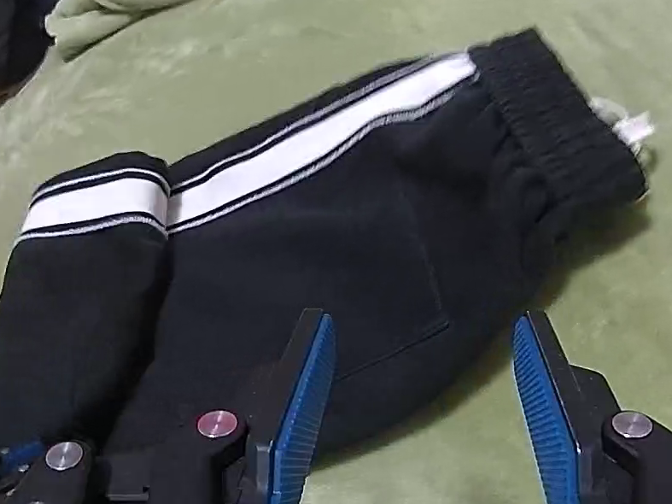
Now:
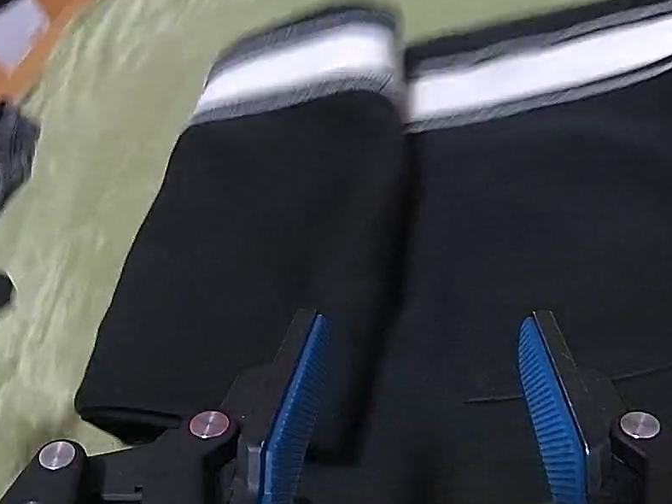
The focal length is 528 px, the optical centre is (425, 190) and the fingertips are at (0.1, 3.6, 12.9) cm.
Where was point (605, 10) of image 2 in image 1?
[301, 114]
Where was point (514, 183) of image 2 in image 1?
[225, 264]
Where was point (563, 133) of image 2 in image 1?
[265, 221]
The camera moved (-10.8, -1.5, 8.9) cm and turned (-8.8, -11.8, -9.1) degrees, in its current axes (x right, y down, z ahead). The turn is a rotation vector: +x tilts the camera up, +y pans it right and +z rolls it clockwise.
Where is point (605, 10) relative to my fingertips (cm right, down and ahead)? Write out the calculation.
Same point in image 1: (301, 114)
Lens distortion: too large to triangulate
Depth by eye ≈ 29.3 cm
Right of the camera ≈ 10.9 cm
Down from the camera ≈ -10.9 cm
Offset = (right, down, depth) − fingertips = (10.9, -10.9, 29.3) − (0.1, 3.6, 12.9) = (10.8, -14.5, 16.4) cm
Is that point where the fingertips would close? no
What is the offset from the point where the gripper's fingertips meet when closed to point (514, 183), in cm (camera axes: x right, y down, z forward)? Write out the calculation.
Same point in image 1: (225, 264)
Lens distortion: too large to triangulate
Depth by eye ≈ 25.0 cm
Right of the camera = (x − centre x) × depth ÷ focal length = (514 − 425) × 25.0 ÷ 528 = 4.2 cm
Down from the camera = (y − centre y) × depth ÷ focal length = (183 − 190) × 25.0 ÷ 528 = -0.3 cm
Offset = (right, down, depth) − fingertips = (4.2, -0.3, 25.0) − (0.1, 3.6, 12.9) = (4.1, -3.9, 12.1) cm
Is that point where the fingertips would close? no
